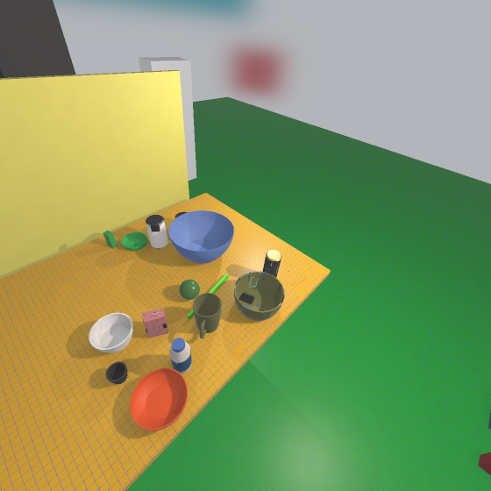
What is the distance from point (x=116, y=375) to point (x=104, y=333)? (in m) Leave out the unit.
0.13
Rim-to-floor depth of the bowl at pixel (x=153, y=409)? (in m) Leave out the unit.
0.03
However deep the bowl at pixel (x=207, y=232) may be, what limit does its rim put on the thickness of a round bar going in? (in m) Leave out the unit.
0.23
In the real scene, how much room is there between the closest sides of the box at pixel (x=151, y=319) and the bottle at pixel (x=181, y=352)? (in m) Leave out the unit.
0.08
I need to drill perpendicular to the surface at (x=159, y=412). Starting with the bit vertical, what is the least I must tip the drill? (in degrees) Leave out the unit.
0
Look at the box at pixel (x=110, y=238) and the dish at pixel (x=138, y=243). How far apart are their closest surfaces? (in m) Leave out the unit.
0.02
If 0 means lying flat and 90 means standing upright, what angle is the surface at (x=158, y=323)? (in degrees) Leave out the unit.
90
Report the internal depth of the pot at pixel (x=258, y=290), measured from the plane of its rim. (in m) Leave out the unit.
0.07
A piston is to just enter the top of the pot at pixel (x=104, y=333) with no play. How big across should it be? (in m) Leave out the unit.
0.10
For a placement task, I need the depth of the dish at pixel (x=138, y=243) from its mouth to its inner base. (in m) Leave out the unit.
0.02
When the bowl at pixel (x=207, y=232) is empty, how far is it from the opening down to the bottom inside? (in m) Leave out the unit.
0.11
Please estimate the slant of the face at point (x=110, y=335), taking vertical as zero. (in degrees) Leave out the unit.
89
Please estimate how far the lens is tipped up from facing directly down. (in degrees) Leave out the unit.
48
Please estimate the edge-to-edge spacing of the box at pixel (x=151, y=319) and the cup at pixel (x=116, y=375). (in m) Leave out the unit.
0.09
